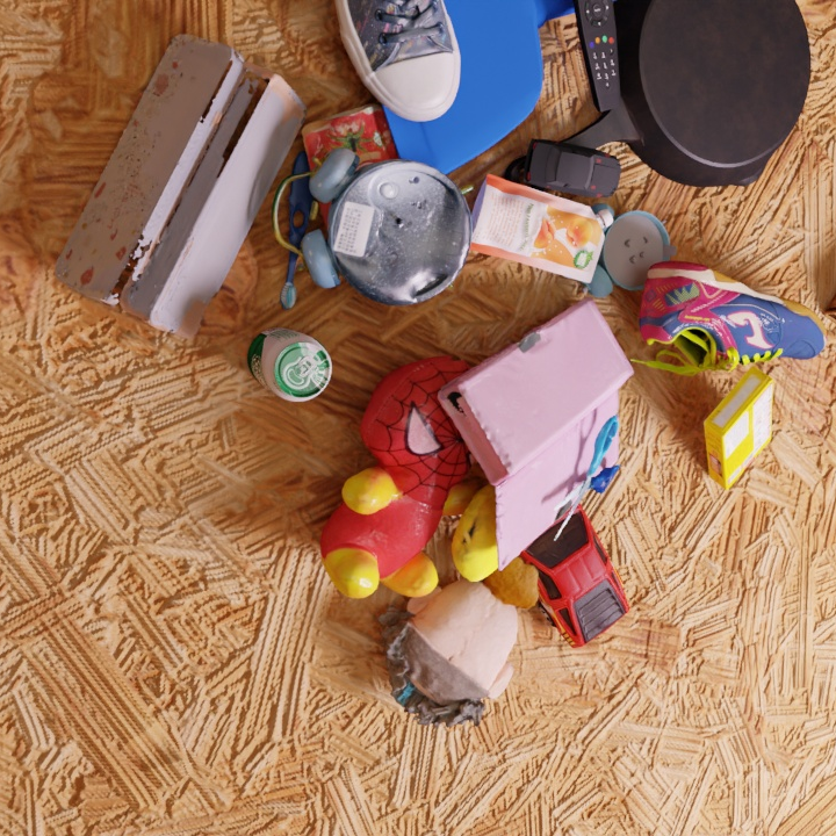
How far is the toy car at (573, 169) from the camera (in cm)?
94.5
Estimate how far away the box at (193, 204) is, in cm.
82.7
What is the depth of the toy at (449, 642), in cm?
97.8
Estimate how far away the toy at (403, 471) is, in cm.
91.1
